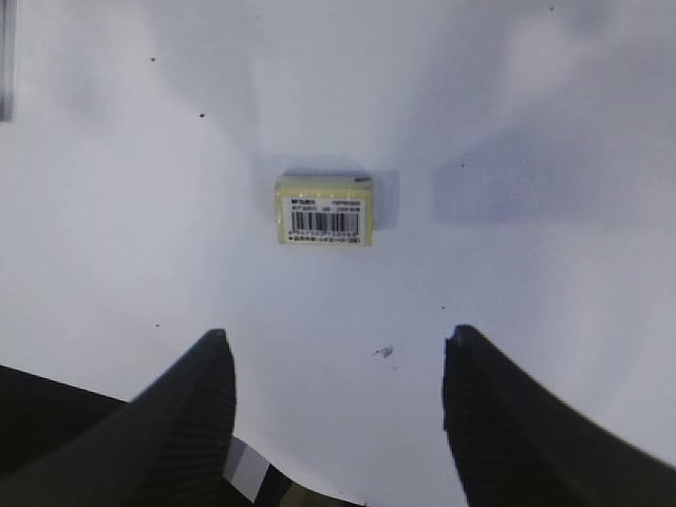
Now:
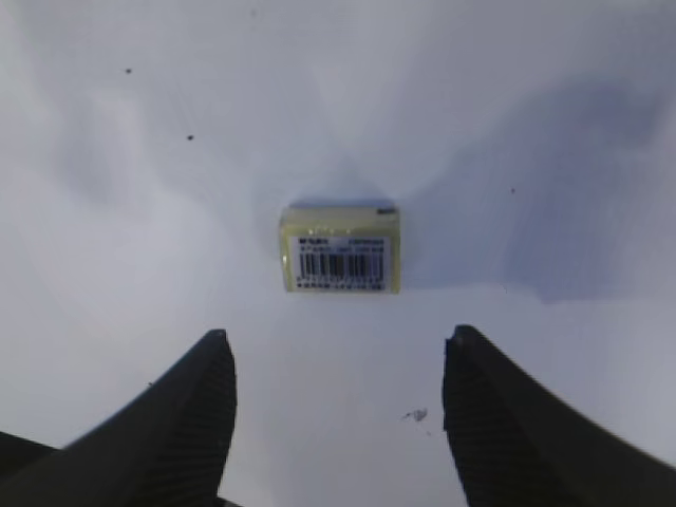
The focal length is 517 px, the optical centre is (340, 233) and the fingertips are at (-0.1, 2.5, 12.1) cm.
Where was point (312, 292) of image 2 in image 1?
[300, 243]
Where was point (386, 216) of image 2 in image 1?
[362, 183]
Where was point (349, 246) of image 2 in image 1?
[331, 206]
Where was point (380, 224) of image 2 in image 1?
[357, 190]
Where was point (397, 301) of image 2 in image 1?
[370, 249]
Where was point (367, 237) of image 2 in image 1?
[346, 199]
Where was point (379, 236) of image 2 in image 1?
[356, 198]
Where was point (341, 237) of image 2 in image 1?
[326, 199]
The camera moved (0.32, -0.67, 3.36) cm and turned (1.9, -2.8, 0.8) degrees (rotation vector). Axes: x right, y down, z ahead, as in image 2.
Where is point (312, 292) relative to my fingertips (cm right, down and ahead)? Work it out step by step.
Match in image 1: (300, 243)
Lens distortion: small
With the camera's turn undone = (300, 243) rotated by (-1.9, 2.8, -0.8) degrees = (326, 261)
Shift in y = 261 - 292 = -31 px
Pixels from centre = 261 - 233 = 28 px
Depth = (focal length * move down - pixels from centre * move ahead) / shift = (517 * (-0.67) - 28 * 3.36) / (-31) = (-346.39 - 94.08) / (-31) = -440.47 / (-31) = 14.2 cm
Right of the camera = (x - centre x) * depth / focal length = (312 - 340) * 14.2 / 517 = -0.8 cm
Down from the camera = (y - centre y) * depth / focal length = (292 - 233) * 14.2 / 517 = 1.6 cm
From the fingertips = (right, down, depth) - fingertips = (-0.8, 1.6, 14.2) - (-0.1, 2.5, 12.1) = (-0.7, -0.9, 2.1) cm
If I closed now, would that point be between the fingertips? no
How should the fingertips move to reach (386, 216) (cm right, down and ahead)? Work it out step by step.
Match in image 1: (362, 183)
Lens distortion: small
With the camera's turn undone = (362, 183) rotated by (-1.9, 2.8, -0.8) degrees = (387, 200)
Shift in y = 200 - 216 = -16 px
Pixels from centre = 200 - 233 = -33 px
Depth = (focal length * move down - pixels from centre * move ahead) / shift = (517 * (-0.67) - (-33) * 3.36) / (-16) = (-346.39 - (-110.88)) / (-16) = -235.51 / (-16) = 14.7 cm
Right of the camera = (x - centre x) * depth / focal length = (386 - 340) * 14.7 / 517 = 1.3 cm
Down from the camera = (y - centre y) * depth / focal length = (216 - 233) * 14.7 / 517 = -0.5 cm
From the fingertips = (right, down, depth) - fingertips = (1.3, -0.5, 14.7) - (-0.1, 2.5, 12.1) = (1.4, -3.0, 2.6) cm
If I closed now, would that point be between the fingertips? no
